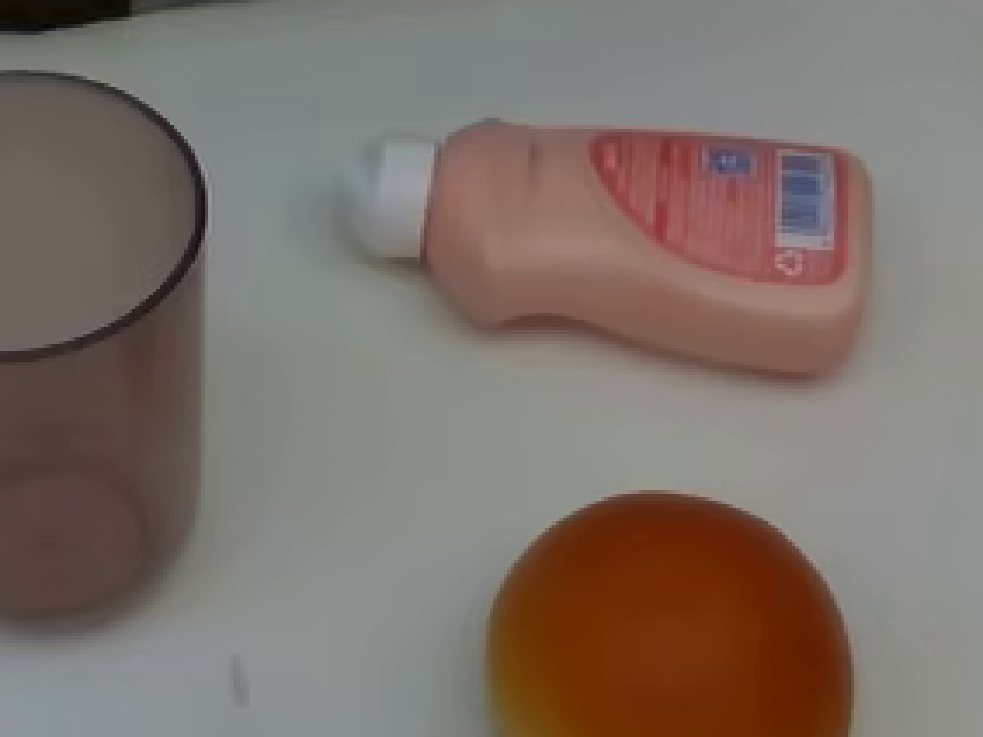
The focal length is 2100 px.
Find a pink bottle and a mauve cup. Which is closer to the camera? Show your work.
Pink bottle: at (717, 248), depth ≈ 44.7 cm
Mauve cup: at (5, 231), depth ≈ 39.0 cm
Compare the depths: 39.0 < 44.7
Closer to the camera: mauve cup
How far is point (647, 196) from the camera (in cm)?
45.3
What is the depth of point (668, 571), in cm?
38.3
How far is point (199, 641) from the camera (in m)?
0.428
